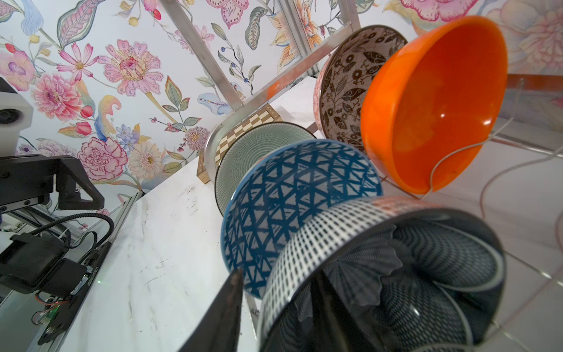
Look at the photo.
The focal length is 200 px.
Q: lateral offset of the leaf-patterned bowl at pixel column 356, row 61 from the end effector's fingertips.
3.5 in right.
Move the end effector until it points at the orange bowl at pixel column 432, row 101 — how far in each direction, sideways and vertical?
5.2 in right / 2.4 in up.
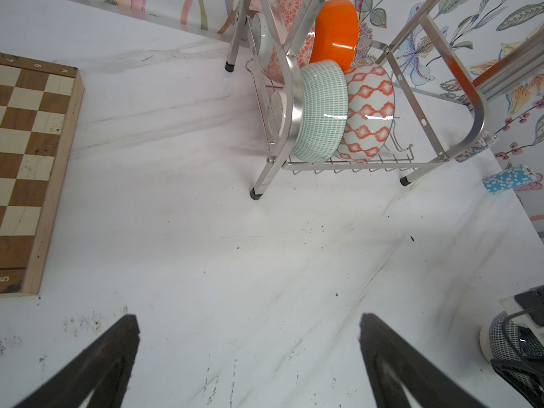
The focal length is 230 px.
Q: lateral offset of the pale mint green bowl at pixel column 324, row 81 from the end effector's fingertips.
3.0 in right.
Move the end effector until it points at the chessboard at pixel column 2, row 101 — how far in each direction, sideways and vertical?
10.1 in left / 2.6 in up.
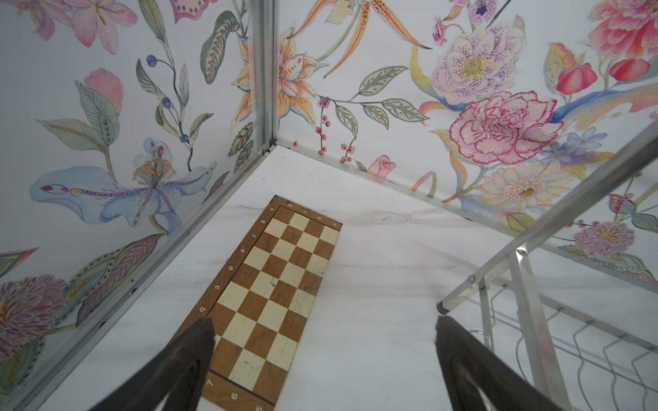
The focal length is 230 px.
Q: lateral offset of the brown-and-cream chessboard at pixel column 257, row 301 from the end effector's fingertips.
3.1 in left.
